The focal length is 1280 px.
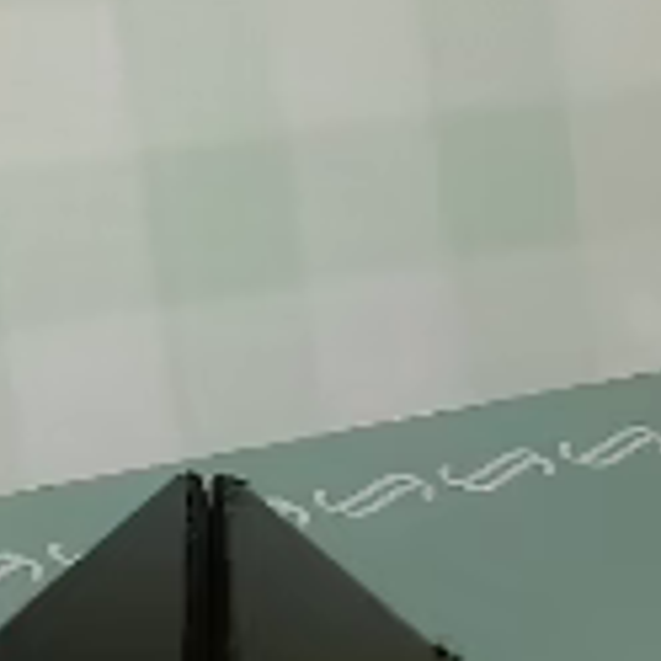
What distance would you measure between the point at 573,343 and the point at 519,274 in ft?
0.08

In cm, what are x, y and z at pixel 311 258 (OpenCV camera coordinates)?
(-0.5, -1.9, 33.2)

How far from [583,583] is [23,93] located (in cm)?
20.1

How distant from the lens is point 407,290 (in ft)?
1.12

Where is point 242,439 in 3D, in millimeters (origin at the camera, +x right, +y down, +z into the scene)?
(-23, 28, 330)

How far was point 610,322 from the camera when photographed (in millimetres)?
360

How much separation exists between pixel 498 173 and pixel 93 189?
0.11 metres

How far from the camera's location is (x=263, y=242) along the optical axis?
32.8 cm

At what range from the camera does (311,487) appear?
0.34 metres

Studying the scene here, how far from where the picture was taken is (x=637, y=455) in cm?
36.5

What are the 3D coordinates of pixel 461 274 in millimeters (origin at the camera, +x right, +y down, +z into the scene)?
(35, -15, 345)

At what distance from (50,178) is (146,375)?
0.180 ft

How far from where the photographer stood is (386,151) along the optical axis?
336mm

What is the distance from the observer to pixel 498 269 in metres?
0.35

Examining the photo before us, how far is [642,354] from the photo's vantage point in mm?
363

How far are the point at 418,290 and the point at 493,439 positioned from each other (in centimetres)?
4.6

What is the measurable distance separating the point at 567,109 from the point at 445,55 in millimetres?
38

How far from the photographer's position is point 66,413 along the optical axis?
316 millimetres
